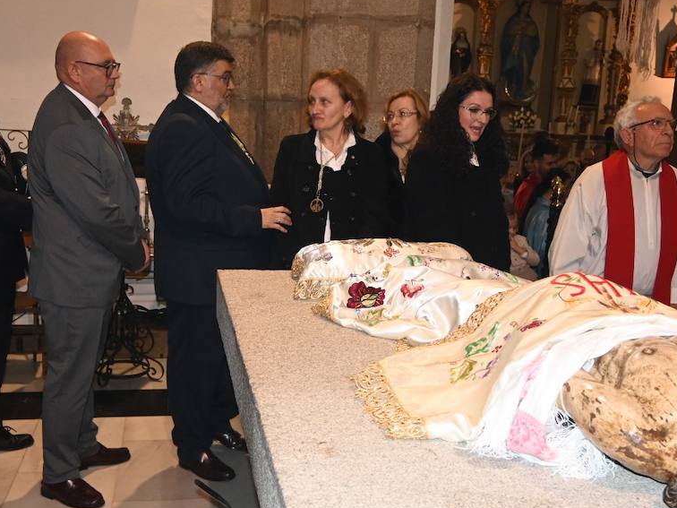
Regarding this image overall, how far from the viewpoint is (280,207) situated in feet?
11.3

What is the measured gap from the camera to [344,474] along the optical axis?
166cm

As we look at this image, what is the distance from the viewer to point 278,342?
253 cm

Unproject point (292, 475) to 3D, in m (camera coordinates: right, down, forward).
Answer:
(-0.09, 0.45, 1.64)

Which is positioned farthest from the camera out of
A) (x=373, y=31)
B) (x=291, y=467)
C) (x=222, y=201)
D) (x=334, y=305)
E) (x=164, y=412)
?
(x=373, y=31)

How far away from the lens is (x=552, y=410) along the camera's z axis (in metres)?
1.84

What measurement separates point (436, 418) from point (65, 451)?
194 centimetres

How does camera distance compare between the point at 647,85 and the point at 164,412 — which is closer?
the point at 164,412

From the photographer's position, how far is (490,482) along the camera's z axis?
169 centimetres

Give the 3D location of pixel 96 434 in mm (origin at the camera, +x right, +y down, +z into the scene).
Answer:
(-1146, 856, 3795)

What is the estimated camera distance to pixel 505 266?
3.70 m

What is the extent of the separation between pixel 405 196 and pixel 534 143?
122 inches

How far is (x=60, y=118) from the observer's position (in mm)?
3020

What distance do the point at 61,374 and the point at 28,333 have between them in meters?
2.40

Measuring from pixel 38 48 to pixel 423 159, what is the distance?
3.61 meters

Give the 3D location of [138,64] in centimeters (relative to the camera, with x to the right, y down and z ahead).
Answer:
(-147, -139, 600)

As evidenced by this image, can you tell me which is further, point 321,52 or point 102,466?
point 321,52

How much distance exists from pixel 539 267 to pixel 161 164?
2.62 meters

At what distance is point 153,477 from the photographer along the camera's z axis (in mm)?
3559

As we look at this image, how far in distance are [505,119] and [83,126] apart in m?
12.2

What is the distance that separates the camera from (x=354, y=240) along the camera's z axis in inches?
126

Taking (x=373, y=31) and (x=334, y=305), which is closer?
(x=334, y=305)

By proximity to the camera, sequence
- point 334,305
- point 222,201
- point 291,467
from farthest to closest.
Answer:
point 222,201 > point 334,305 > point 291,467
